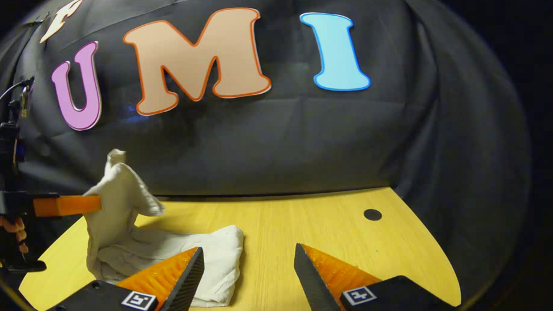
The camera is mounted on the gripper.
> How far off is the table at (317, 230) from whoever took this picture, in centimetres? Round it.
40 cm
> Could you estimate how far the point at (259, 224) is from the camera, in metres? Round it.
0.43 m
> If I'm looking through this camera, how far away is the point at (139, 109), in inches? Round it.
15 in
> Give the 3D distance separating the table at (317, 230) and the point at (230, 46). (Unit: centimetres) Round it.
51 cm
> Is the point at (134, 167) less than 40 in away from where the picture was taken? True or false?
true
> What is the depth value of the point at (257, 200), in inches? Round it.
21 in
